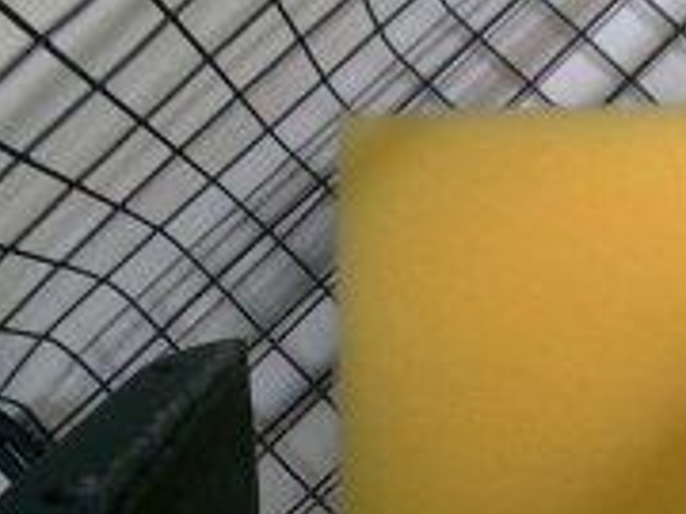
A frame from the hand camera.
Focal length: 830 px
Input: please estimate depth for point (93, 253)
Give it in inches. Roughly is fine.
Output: 6 in.
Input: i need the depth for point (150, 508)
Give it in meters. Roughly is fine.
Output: 0.07 m.
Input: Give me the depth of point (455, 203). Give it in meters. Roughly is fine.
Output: 0.12 m.
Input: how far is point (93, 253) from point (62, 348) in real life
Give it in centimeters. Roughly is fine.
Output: 2 cm.
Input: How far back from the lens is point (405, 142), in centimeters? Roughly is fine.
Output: 12 cm.
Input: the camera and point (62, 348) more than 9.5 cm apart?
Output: Yes.
